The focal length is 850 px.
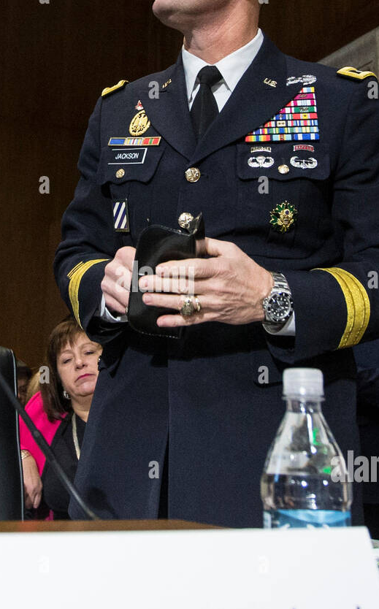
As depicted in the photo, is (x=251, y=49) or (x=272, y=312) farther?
(x=251, y=49)

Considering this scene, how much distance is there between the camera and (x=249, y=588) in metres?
0.39

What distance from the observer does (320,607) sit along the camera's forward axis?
1.32 ft

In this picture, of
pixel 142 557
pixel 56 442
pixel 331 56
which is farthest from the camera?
pixel 331 56

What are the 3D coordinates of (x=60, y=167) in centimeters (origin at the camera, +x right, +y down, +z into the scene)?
(-75, -79, 490)

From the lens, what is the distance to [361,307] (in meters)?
0.97

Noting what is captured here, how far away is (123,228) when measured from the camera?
1170 mm

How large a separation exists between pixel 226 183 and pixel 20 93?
4.02 metres

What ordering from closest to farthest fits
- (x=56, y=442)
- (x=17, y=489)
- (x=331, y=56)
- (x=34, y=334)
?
(x=17, y=489) < (x=56, y=442) < (x=331, y=56) < (x=34, y=334)

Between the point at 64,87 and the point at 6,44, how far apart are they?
405mm

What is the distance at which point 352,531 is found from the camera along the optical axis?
0.43m

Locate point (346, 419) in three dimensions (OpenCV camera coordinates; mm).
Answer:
(193, 141, 1054)

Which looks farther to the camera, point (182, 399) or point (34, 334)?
point (34, 334)

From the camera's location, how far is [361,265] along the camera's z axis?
3.30 feet

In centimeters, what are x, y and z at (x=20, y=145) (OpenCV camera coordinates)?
(-96, -90, 481)

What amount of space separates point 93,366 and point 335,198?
134 centimetres

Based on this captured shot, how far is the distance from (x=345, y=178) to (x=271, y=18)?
3415mm

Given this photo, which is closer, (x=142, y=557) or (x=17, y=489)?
(x=142, y=557)

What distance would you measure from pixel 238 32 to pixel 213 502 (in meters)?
0.66

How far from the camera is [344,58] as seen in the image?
365 centimetres

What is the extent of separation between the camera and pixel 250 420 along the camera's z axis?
102cm

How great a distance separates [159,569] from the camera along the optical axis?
37 centimetres

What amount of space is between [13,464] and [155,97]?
0.57 m
